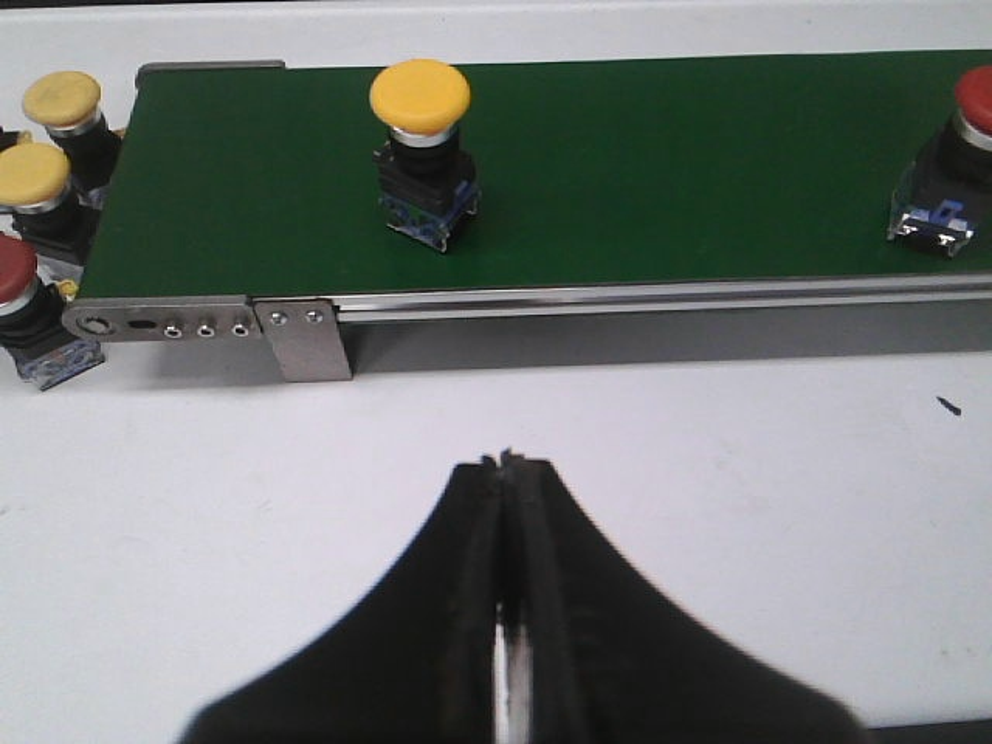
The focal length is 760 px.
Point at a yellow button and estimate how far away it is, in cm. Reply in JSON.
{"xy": [419, 96], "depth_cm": 28.9}
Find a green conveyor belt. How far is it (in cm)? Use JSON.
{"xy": [746, 169], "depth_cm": 37.2}
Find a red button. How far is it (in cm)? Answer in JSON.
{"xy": [19, 259], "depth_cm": 33.0}
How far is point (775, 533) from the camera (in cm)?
34.6
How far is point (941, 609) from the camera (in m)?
0.329
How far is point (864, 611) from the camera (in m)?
0.329
